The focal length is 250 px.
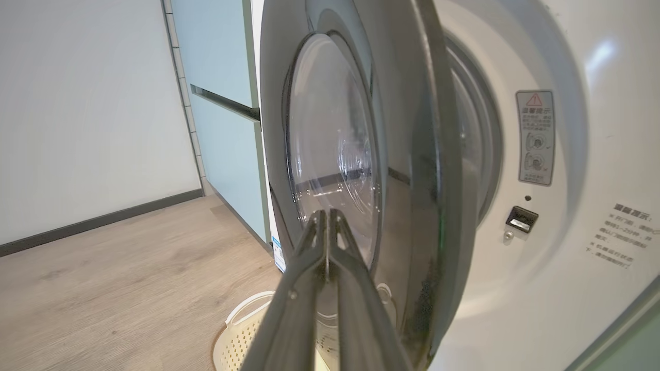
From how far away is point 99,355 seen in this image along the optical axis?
1.810ft

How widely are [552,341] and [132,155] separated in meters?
1.284

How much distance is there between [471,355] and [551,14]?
14.67 inches

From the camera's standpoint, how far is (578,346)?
0.699 feet

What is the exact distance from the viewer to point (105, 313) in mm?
654

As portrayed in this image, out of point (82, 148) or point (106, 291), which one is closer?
point (106, 291)

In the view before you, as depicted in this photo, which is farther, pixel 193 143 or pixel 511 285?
pixel 193 143

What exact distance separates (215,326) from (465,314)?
0.599 metres

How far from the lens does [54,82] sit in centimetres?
75.3

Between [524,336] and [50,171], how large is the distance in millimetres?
1347

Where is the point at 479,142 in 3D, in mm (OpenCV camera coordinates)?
(152, -42, 243)

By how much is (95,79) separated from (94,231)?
0.580 meters

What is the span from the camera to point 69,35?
2.390ft

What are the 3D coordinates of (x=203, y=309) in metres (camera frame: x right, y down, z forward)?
(-0.337, 0.342, 0.677)

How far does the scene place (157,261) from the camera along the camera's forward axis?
32.76 inches

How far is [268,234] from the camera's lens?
76.5 centimetres

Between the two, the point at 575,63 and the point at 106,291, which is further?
the point at 106,291

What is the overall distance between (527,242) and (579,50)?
16.9cm

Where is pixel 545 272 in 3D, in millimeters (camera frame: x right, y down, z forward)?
(204, 82, 222)

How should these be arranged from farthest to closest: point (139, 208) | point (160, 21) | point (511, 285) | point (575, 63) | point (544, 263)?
point (139, 208) → point (160, 21) → point (511, 285) → point (544, 263) → point (575, 63)

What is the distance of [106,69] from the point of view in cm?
82.2

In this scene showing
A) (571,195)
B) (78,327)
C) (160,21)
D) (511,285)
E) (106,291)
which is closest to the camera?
(571,195)

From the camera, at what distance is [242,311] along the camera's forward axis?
484mm
